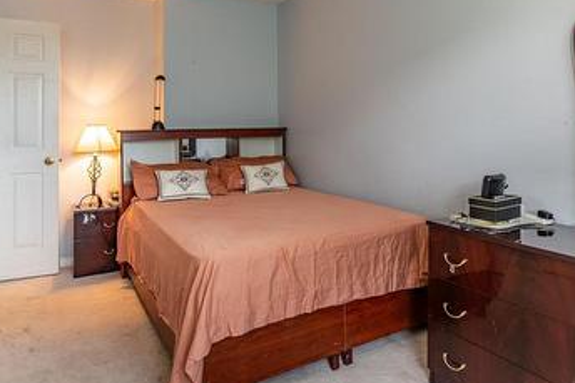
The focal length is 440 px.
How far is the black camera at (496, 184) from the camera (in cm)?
207.0
